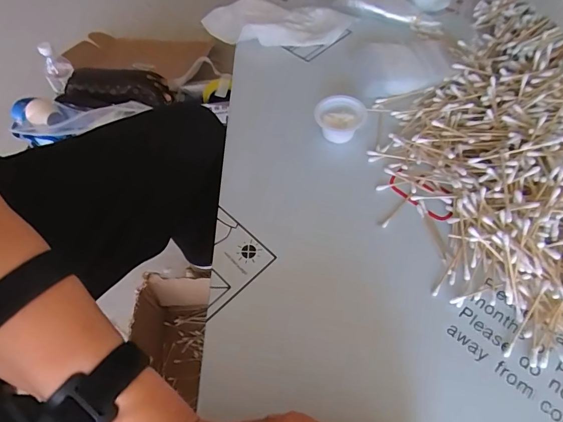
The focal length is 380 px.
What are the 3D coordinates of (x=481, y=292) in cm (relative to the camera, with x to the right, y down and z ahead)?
(16.9, 7.0, 32.7)

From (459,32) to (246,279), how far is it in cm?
44.2

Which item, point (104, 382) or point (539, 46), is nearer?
point (104, 382)

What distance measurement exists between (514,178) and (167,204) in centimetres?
41.2

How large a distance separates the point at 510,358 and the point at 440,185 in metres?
0.164

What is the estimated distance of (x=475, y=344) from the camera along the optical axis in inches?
12.26

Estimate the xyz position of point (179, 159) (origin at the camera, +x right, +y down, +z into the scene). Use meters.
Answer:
(-0.129, -0.065, 0.484)

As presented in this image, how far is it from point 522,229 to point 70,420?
35.3cm

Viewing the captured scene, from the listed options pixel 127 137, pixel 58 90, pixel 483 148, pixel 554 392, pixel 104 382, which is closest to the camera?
pixel 104 382

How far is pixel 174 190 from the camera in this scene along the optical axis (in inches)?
20.36

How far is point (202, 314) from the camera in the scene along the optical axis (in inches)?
30.61

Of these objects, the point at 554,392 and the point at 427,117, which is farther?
the point at 427,117

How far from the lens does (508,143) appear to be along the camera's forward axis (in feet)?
1.186

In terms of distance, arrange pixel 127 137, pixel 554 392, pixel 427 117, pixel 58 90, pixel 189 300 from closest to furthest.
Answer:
pixel 554 392, pixel 427 117, pixel 127 137, pixel 189 300, pixel 58 90

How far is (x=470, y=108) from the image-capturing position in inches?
16.19

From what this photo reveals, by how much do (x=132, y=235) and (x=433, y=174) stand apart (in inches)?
16.13

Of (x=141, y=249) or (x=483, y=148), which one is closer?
(x=483, y=148)

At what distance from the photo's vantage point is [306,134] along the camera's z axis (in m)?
0.440

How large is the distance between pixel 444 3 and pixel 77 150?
52.0 centimetres

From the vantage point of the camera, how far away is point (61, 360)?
0.221 m

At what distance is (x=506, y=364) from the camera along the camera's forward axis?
11.88 inches

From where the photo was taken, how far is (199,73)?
1.072 metres

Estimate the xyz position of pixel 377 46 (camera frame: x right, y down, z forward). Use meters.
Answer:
(0.118, -0.202, 0.471)
